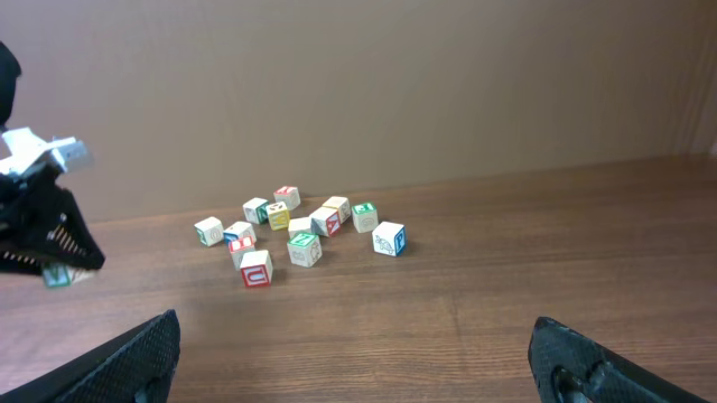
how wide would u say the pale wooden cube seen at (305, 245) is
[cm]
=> Around 4.0 cm, I'd say.
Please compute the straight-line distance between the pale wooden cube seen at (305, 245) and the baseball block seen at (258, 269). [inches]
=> Roughly 2.4 in.
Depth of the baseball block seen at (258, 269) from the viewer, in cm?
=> I'd estimate 42.3 cm.
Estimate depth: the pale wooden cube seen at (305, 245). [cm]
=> Close to 44.5 cm.
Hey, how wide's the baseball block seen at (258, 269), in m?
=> I'd estimate 0.036 m.
